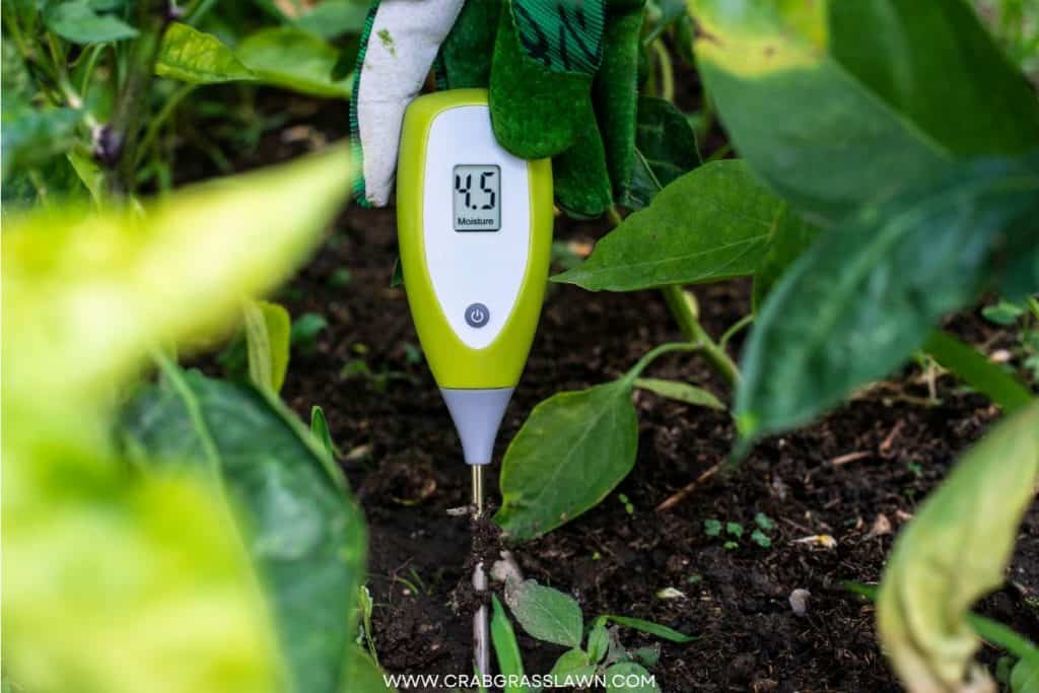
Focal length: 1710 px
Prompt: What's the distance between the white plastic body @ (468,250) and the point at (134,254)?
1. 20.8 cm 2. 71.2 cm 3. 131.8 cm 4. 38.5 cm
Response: 1. 20.8 cm

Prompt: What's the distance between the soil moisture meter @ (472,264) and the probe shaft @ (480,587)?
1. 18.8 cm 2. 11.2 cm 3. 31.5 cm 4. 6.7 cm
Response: 2. 11.2 cm

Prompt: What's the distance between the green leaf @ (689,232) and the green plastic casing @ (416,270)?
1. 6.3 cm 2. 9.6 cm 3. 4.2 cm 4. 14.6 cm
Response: 2. 9.6 cm

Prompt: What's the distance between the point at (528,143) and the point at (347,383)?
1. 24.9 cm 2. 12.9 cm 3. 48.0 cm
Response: 1. 24.9 cm

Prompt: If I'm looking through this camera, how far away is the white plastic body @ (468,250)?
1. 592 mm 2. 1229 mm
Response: 1. 592 mm

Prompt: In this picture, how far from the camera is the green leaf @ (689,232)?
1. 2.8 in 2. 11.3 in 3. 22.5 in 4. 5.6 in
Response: 3. 22.5 in

